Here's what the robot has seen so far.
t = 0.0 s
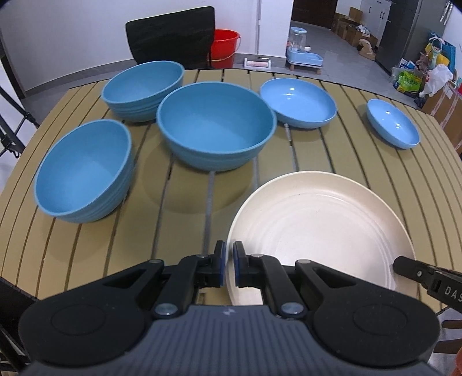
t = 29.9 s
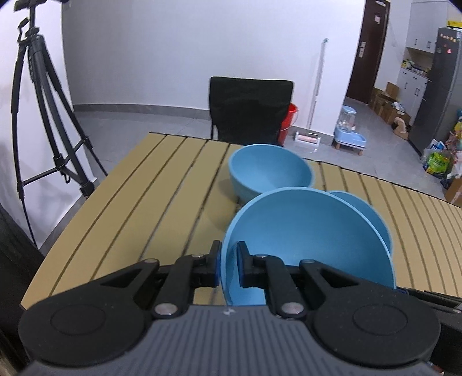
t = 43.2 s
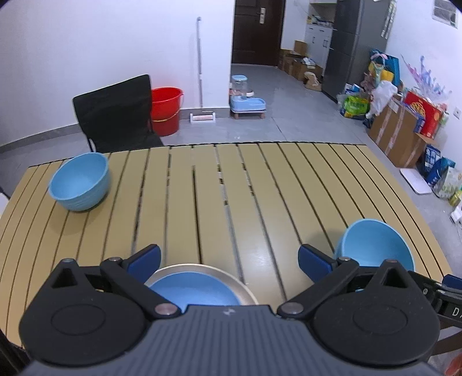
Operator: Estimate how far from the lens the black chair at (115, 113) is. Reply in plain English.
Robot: The distance between the lens and the black chair at (115, 113) is 79.3 cm.
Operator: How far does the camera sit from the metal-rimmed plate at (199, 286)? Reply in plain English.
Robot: In camera coordinates, the metal-rimmed plate at (199, 286) has a depth of 28.6 cm.
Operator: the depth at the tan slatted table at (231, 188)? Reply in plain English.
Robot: From where the picture was taken, the tan slatted table at (231, 188) is about 45.7 cm away.
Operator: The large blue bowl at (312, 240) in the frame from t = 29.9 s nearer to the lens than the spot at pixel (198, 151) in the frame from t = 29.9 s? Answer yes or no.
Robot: yes
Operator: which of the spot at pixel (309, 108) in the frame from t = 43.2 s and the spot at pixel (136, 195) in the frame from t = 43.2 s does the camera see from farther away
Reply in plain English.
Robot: Between the spot at pixel (309, 108) in the frame from t = 43.2 s and the spot at pixel (136, 195) in the frame from t = 43.2 s, the object deeper in the scene is the spot at pixel (309, 108) in the frame from t = 43.2 s.
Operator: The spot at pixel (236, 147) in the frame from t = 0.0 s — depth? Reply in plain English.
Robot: Measured from the camera, the spot at pixel (236, 147) in the frame from t = 0.0 s is 31.7 cm away.
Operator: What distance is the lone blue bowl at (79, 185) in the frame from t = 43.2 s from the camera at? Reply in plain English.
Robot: The distance between the lens and the lone blue bowl at (79, 185) in the frame from t = 43.2 s is 41.4 cm.
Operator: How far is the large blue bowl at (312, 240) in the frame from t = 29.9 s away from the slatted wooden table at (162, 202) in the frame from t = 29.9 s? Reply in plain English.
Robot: From the large blue bowl at (312, 240) in the frame from t = 29.9 s to the slatted wooden table at (162, 202) in the frame from t = 29.9 s it is 28.0 cm.
